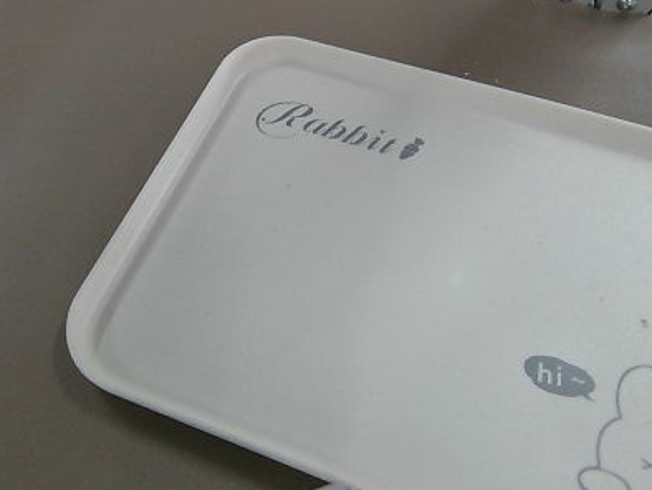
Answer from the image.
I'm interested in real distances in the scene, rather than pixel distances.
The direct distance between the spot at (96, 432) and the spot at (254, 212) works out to 0.126 m.
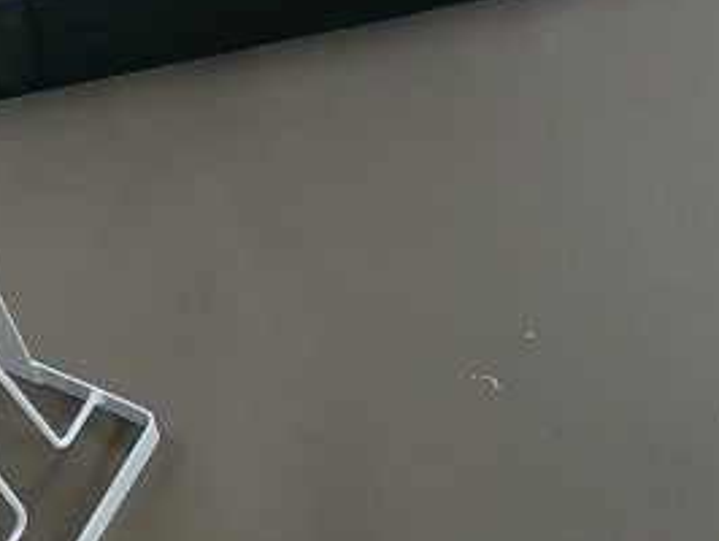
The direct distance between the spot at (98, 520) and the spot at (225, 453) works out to 0.054 m.
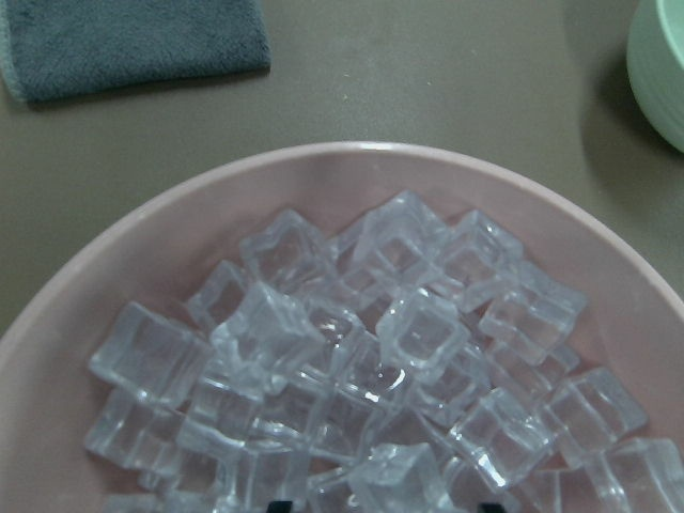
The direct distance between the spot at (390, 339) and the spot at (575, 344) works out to 0.065 m.
